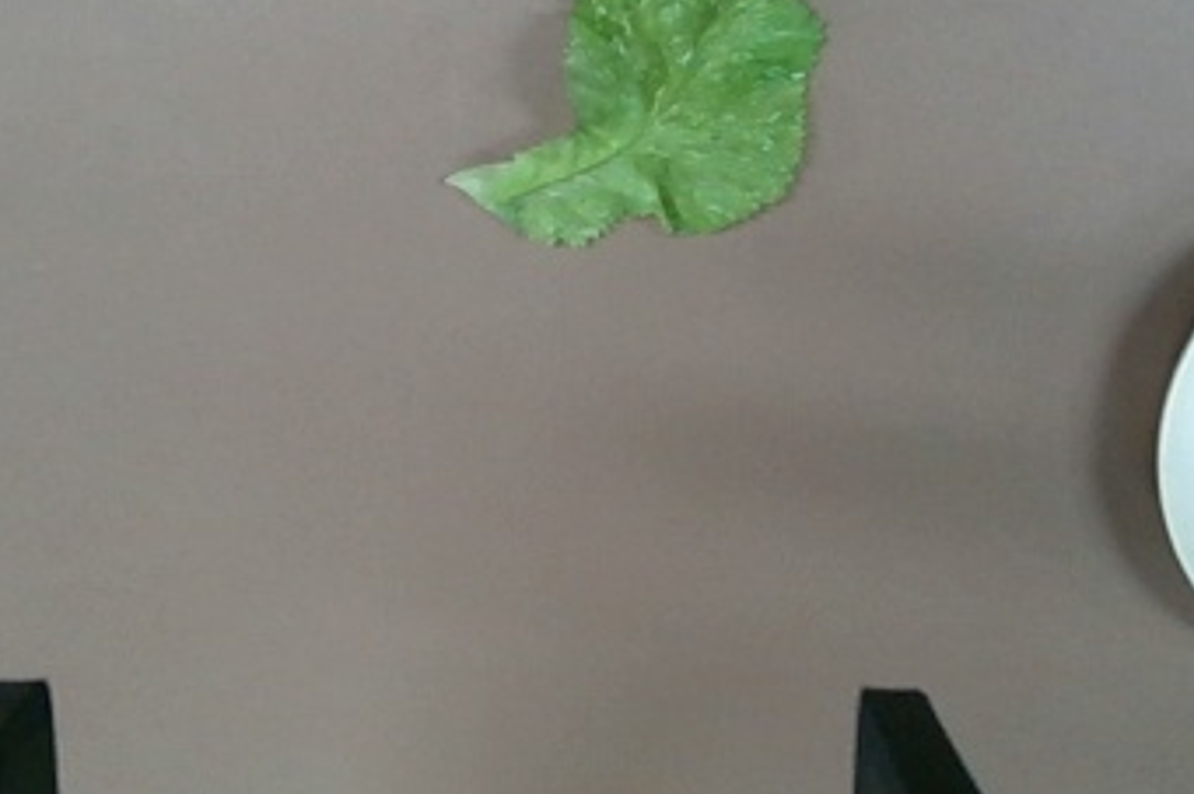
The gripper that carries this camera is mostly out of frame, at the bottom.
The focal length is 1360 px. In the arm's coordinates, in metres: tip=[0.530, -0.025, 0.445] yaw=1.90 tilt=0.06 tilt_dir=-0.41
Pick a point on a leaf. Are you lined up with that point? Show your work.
Leaf: pixel (695, 47)
Going straight down, the gripper lands at: (559, 257)
Gap right in the image ≈ 0.060 m
Gap up in the image ≈ 0.092 m
Image right, in the arm's axes = (cos(yaw), sin(yaw)) = (cos(1.90), sin(1.90)) = (-0.323, 0.946)
Image up, in the arm's axes = (-sin(yaw), cos(yaw)) = (-0.946, -0.323)
Move = gap right × image right + gap up × image up = 0.060 × (-0.323, 0.946) + 0.092 × (-0.946, -0.323) = (-0.106, 0.027) m
New position = tip + move = (0.530, -0.025) + (-0.106, 0.027) = (0.424, 0.002) m
Distance to move = √((-0.106)² + 0.027²) = 0.109 m
Lined up (within 0.02 m)? 0.109 ≥ 0.02, so no
